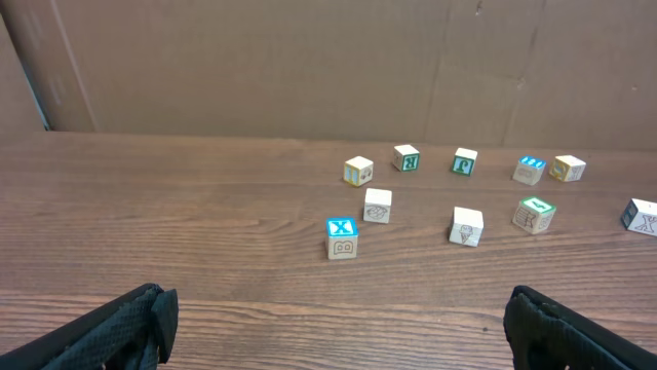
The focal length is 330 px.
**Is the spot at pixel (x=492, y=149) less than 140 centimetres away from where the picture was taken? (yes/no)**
yes

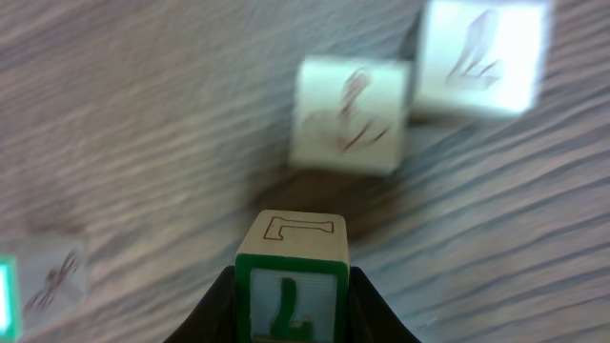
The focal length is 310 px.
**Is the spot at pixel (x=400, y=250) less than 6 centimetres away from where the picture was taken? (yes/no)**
no

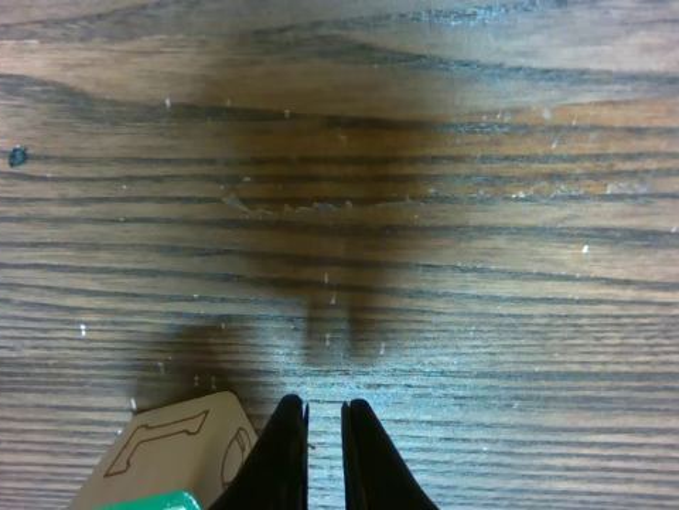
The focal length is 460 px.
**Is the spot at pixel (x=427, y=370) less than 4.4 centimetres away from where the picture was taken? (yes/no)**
no

